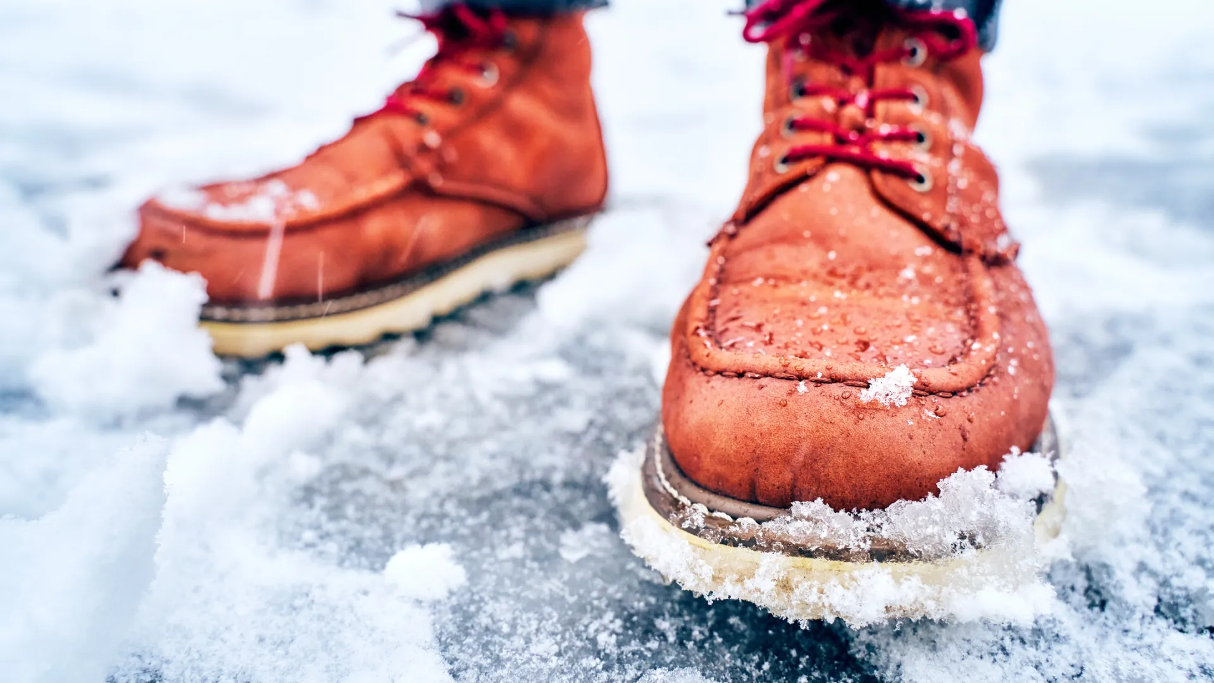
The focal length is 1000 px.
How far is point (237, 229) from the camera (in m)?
0.452
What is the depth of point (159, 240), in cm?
45.4
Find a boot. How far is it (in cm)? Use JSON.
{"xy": [402, 196], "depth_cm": 49.0}
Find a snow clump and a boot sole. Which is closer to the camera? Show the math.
Snow clump: at (425, 572), depth ≈ 32.2 cm
Boot sole: at (791, 563), depth ≈ 28.6 cm
Compare the depths: 28.6 < 32.2
Closer: boot sole
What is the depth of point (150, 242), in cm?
45.4
